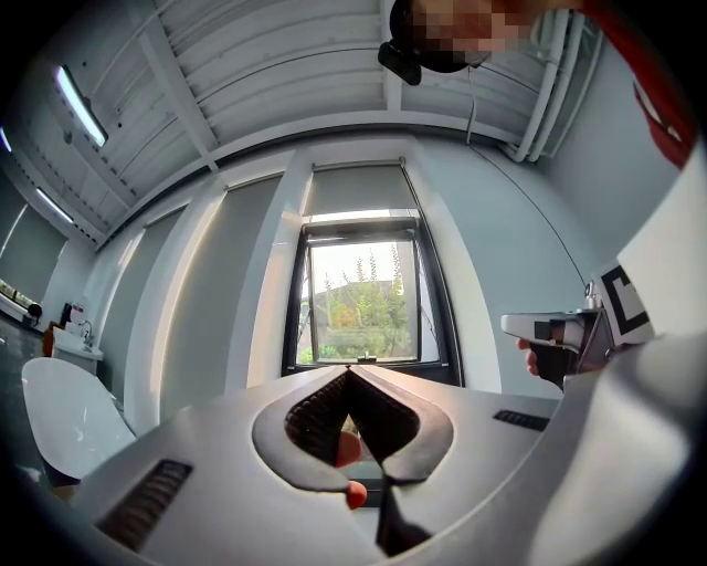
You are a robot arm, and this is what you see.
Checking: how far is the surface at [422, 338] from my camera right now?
94.8 centimetres
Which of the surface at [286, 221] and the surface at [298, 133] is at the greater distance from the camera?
The surface at [298, 133]
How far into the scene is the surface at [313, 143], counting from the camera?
111.0 centimetres
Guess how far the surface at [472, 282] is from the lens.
52.8 centimetres
